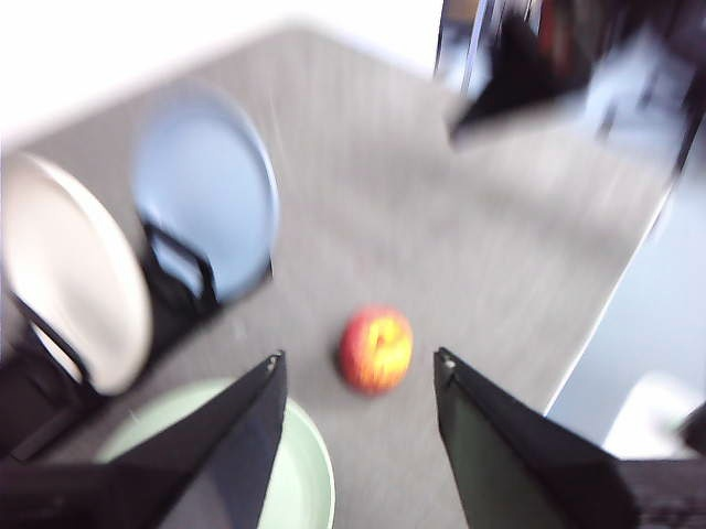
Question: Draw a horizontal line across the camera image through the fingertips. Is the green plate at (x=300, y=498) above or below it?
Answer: The green plate at (x=300, y=498) appears below the fingertips in the camera image.

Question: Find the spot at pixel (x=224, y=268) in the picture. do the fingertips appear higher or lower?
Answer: The fingertips are lower in the picture.

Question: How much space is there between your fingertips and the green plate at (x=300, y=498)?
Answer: From the fingertips, the distance to the green plate at (x=300, y=498) comes to 339 mm.

